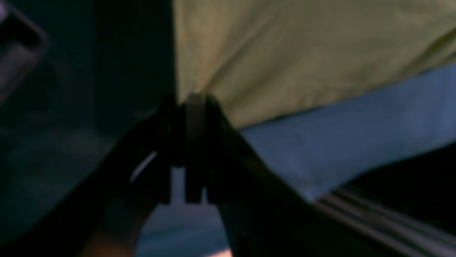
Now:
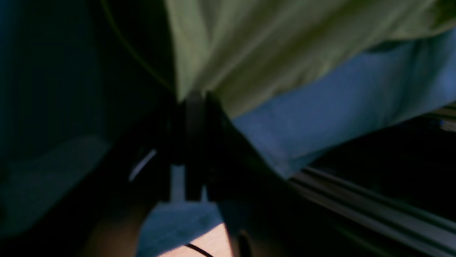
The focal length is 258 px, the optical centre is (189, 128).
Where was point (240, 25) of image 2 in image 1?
[275, 67]
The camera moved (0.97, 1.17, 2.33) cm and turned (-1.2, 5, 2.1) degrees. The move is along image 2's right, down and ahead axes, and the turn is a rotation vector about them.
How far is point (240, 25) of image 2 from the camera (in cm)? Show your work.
Same point in image 1: (275, 67)
Lens distortion: small
Without the rotation = (275, 67) rotated by (1.2, -5, -2.1) degrees = (249, 60)
Disparity in y = 60 - 25 = 35 px
Pixels from centre = 60 - 128 = -68 px
Depth = (focal length · move down - pixels from centre · move ahead) / disparity = (258 · 1.17 - (-68) · 2.33) / 35 = (301.86 - (-158.44)) / 35 = 460.3 / 35 = 13.2 cm
